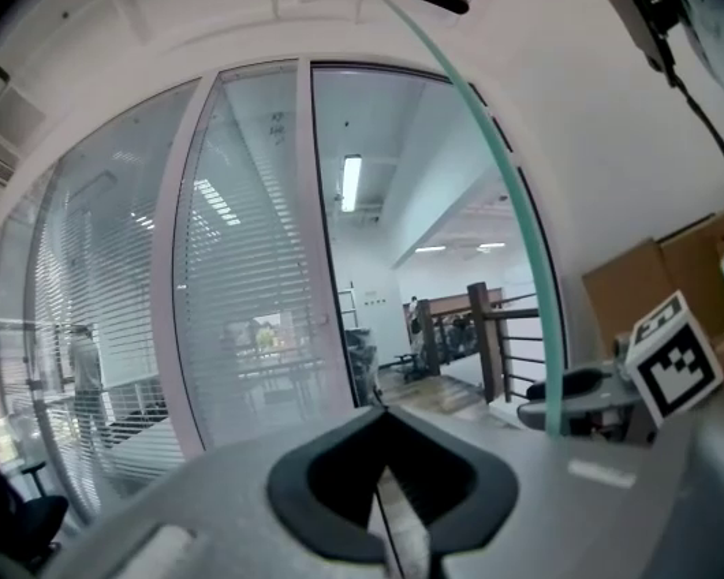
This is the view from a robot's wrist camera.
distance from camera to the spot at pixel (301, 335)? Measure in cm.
The camera sees the spot at pixel (301, 335) at a depth of 46.7 centimetres.
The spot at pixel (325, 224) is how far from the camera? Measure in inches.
From where the picture was taken, the spot at pixel (325, 224) is about 20.9 inches away.
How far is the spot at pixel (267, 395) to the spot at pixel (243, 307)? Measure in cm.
The spot at pixel (267, 395) and the spot at pixel (243, 307) sit about 21.6 centimetres from each other.
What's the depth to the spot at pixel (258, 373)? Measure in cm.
Looking through the camera, the spot at pixel (258, 373) is about 43.6 centimetres away.
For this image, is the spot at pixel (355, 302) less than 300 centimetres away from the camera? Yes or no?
no
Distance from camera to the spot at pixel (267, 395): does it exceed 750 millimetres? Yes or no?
no
